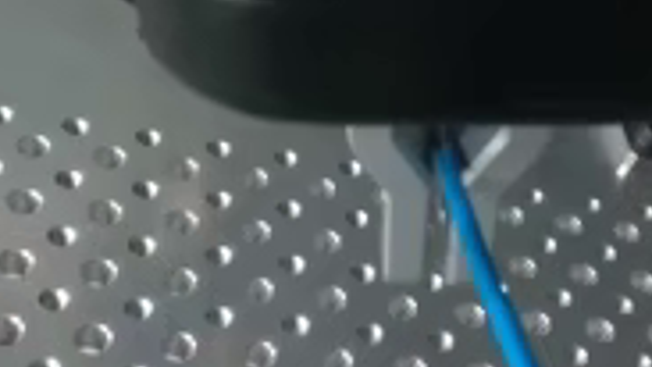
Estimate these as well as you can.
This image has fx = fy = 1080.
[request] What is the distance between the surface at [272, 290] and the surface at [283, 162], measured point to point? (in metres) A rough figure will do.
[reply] roughly 0.05 m
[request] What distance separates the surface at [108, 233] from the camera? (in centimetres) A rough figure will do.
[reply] roughly 28 cm
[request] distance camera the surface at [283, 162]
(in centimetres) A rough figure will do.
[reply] roughly 32 cm
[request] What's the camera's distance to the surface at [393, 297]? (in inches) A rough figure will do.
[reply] roughly 11 in
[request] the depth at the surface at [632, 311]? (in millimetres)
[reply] roughly 312 mm
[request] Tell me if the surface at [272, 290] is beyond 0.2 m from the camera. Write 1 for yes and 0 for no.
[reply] 1
